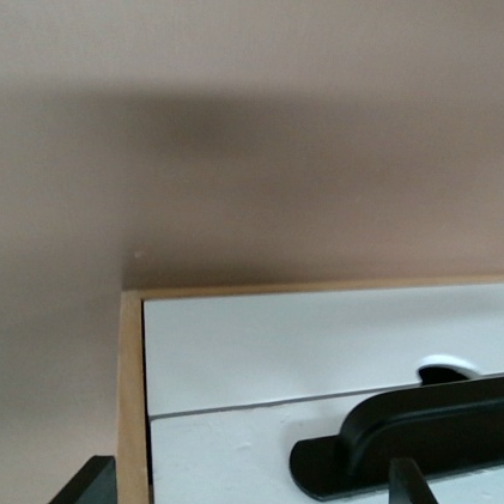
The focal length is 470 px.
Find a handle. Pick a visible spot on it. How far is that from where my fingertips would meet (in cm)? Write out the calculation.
Where the fingertips would meet: at (254, 467), depth ≈ 16.4 cm
Handle: at (472, 419), depth ≈ 20.9 cm
Forward = object depth − fingertip depth = 20.9 − 16.4 = 4.5 cm
Right of the fingertips ≈ 9.5 cm
Down from the fingertips ≈ -0.5 cm
Distance = √(forward² + right² + down²) = √(4.5² + 9.5² + (-0.5)²) = 10.5 cm
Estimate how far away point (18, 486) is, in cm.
33.8
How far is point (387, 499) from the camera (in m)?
0.190
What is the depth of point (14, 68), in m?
0.212
